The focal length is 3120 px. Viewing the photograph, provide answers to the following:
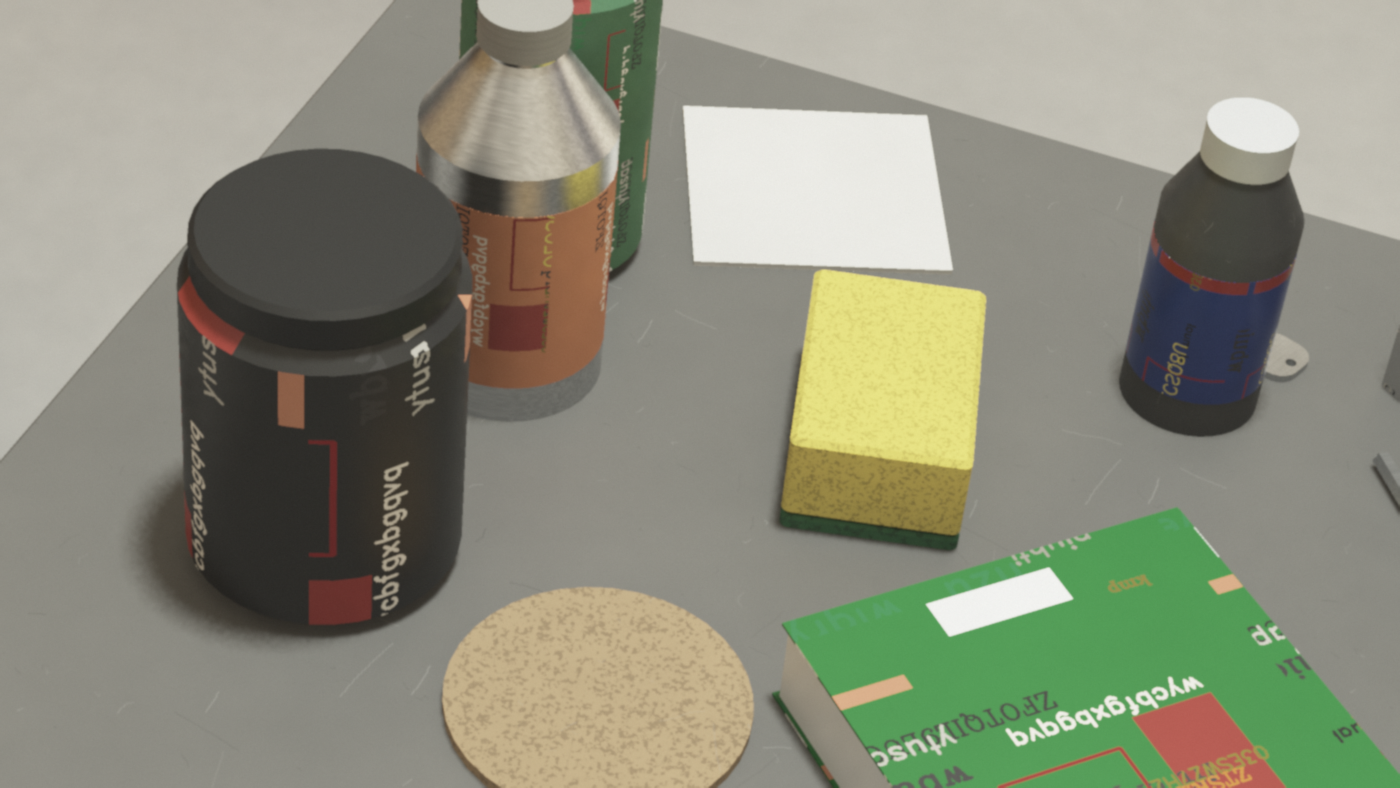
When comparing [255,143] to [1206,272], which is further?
[255,143]

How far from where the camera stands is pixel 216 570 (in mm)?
971

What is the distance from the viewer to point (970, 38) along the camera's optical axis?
2.772m

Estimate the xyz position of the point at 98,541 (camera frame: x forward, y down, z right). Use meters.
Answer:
(0.997, 0.047, -0.192)

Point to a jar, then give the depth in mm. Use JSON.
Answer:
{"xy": [324, 385], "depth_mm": 904}

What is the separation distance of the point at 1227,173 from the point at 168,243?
5.134 ft

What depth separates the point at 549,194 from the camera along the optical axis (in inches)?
39.13

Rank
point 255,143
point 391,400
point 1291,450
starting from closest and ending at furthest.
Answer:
point 391,400 → point 1291,450 → point 255,143

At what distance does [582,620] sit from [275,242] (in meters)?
0.160

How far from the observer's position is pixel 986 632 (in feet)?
3.128

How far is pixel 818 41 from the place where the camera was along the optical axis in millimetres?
2749

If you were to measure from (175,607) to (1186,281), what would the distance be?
1.141 feet

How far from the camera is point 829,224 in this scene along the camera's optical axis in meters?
1.148

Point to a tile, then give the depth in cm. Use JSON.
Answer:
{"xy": [814, 191], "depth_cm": 116.2}

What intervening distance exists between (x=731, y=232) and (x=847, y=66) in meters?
1.605

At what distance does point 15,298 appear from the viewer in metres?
2.401

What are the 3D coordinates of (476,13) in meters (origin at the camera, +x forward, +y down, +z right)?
(1.046, -0.127, -0.075)

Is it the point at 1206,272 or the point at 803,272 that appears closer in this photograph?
the point at 1206,272

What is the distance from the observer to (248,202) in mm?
927
